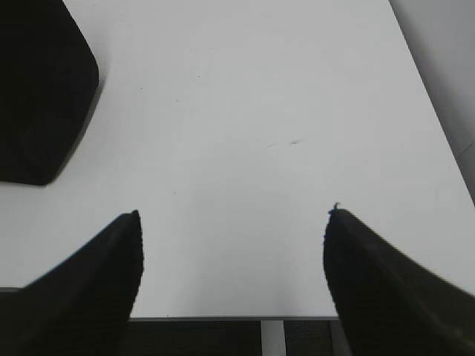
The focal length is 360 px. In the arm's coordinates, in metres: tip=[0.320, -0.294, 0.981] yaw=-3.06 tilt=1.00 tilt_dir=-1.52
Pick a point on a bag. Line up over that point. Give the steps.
Bag: at (41, 90)
Spot straight below the gripper: (219, 335)
Gap right in the image ≈ -0.153 m
Gap up in the image ≈ 0.179 m
Image right, in the arm's axes = (cos(yaw), sin(yaw)) = (cos(-3.06), sin(-3.06)) = (-0.997, -0.082)
Image up, in the arm's axes = (-sin(yaw), cos(yaw)) = (0.082, -0.997)
Move = gap right × image right + gap up × image up = -0.153 × (-0.997, -0.082) + 0.179 × (0.082, -0.997) = (0.167, -0.166) m
Target = tip + move = (0.320, -0.294) + (0.167, -0.166) = (0.487, -0.460) m
Length of the move = √(0.167² + (-0.166)²) = 0.235 m
Lined up to begin with (within 0.02 m)? 0.235 ≥ 0.02, so no
